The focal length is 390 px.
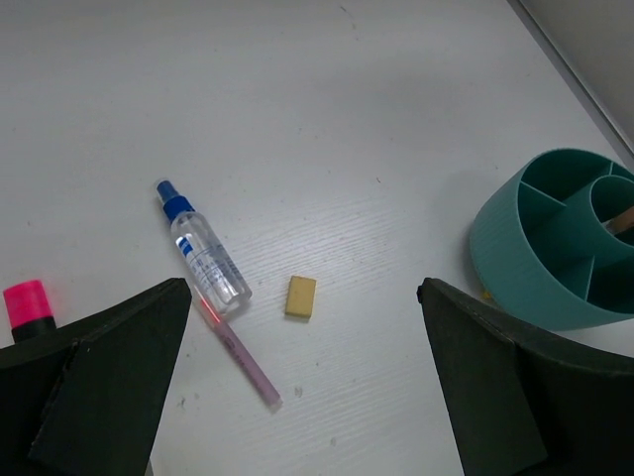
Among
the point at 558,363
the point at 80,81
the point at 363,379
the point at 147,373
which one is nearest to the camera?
the point at 558,363

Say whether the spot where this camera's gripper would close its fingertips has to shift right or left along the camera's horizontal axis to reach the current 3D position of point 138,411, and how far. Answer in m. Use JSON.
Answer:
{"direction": "left", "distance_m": 0.046}

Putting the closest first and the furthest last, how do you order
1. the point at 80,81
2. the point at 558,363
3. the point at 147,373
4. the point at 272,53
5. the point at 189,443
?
the point at 558,363
the point at 147,373
the point at 189,443
the point at 80,81
the point at 272,53

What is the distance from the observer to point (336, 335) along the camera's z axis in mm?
332

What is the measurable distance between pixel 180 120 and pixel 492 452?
39.0cm

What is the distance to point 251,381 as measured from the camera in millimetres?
307

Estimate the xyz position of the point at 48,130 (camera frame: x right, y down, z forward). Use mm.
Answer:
(-256, -106, 361)

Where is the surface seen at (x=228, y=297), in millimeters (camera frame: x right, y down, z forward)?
(-72, 42, 303)

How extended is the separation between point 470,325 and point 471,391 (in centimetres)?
1.8

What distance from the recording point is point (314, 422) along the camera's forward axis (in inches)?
11.91

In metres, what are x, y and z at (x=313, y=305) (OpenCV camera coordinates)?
(-0.006, 0.054, 0.339)

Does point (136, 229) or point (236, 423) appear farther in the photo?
point (136, 229)

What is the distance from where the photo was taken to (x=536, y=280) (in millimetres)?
294

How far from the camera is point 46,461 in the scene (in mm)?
76

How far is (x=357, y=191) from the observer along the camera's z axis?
1.287 feet

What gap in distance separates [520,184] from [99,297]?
0.352m

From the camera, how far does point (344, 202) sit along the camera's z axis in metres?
0.385

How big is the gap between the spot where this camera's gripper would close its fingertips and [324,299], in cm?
19.6

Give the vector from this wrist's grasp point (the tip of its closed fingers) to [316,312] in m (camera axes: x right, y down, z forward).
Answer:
(0.003, 0.044, 0.188)

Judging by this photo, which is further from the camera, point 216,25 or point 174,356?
point 216,25

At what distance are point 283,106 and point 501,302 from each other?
0.964 ft

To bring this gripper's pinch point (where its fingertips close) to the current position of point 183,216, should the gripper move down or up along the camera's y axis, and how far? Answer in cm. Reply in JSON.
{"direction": "up", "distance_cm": 3.9}

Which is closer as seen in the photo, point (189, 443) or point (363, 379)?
point (189, 443)

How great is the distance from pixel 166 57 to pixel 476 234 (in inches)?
14.64

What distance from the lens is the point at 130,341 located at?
105mm

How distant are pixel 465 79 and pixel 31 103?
0.480 meters

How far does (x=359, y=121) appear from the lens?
428mm
